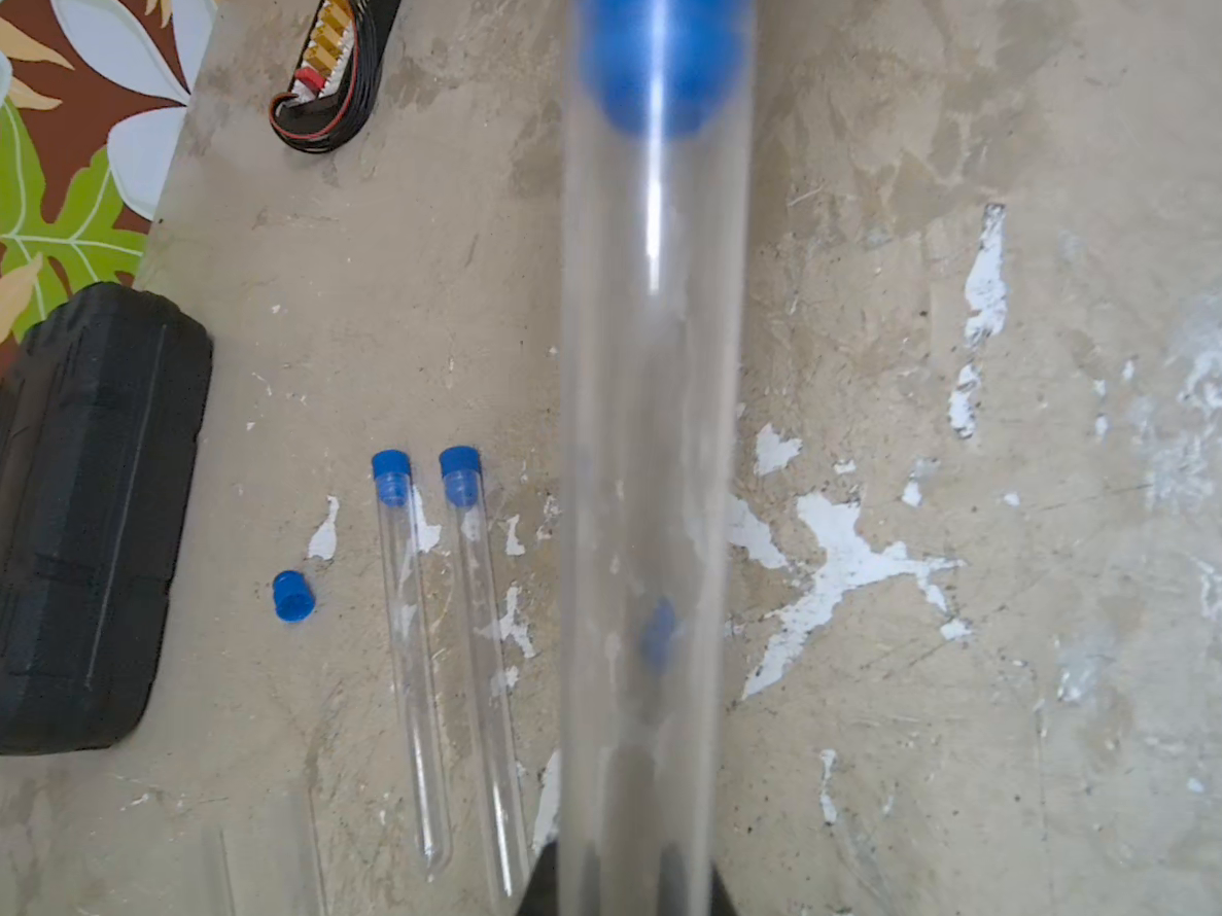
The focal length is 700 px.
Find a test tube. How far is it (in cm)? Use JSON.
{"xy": [389, 464], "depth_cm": 30.7}
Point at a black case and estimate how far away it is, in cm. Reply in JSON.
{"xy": [39, 658], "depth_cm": 33.6}
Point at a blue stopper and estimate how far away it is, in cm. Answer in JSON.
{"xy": [292, 593], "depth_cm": 32.1}
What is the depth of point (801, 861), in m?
0.190
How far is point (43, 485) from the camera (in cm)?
36.5
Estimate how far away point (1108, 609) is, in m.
0.169
